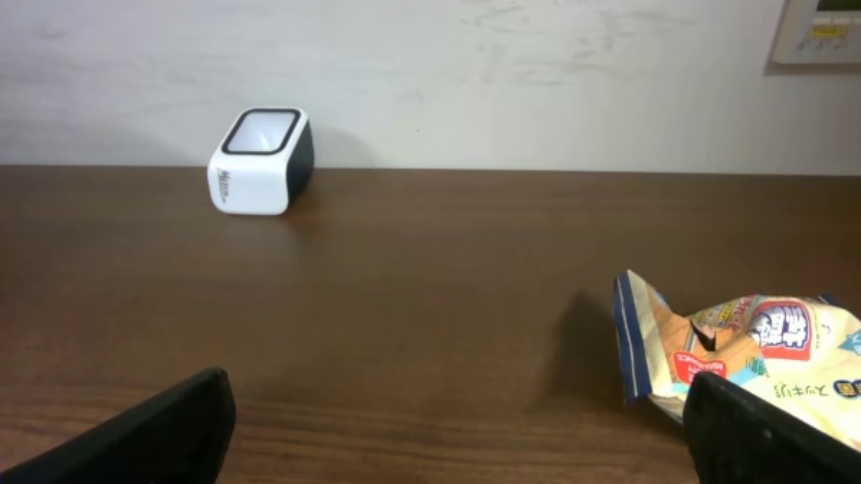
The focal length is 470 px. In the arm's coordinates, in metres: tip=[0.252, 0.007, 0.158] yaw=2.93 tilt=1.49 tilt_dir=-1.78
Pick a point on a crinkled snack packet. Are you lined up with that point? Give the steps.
Crinkled snack packet: pixel (788, 346)
Spot straight below the gripper: below the picture
Offset right in the picture: about 0.196 m
Offset up in the picture: about 0.143 m
Picture right, in the arm's axes = (cos(yaw), sin(yaw)) = (cos(2.93), sin(2.93)) = (-0.978, 0.210)
Picture up, in the arm's axes = (-sin(yaw), cos(yaw)) = (-0.210, -0.978)
Move = offset right * picture right + offset up * picture up = 0.196 * (-0.978, 0.210) + 0.143 * (-0.210, -0.978) = (-0.222, -0.099) m
Goal = tip + move = (0.252, 0.007) + (-0.222, -0.099) = (0.030, -0.092) m
Length of the move = sqrt((-0.222)^2 + (-0.099)^2) = 0.243 m
Lined up (within 0.02 m)? 0.243 >= 0.02, so no
